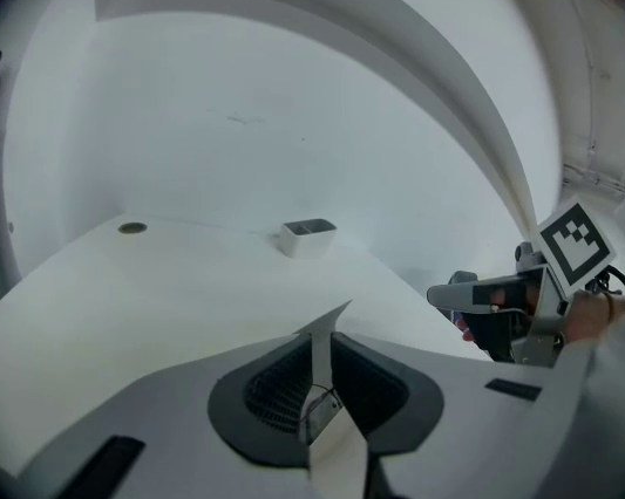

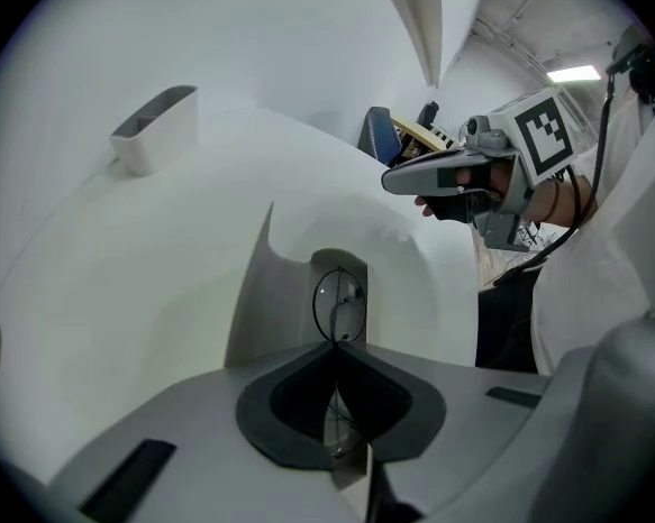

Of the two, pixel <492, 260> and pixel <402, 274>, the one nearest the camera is pixel <402, 274>.
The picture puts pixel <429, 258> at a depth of 7.9 inches.
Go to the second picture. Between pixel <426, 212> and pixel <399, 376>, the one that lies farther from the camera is pixel <426, 212>.
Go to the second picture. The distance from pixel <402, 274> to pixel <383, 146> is 27.4 inches.
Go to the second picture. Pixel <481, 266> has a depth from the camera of 64.6 inches.
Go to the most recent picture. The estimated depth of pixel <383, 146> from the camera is 24.5 inches.
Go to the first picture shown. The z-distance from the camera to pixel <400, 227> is 25.3 inches.
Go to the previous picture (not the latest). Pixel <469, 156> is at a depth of 22.8 inches.
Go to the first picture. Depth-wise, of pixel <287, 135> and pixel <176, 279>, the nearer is pixel <176, 279>.
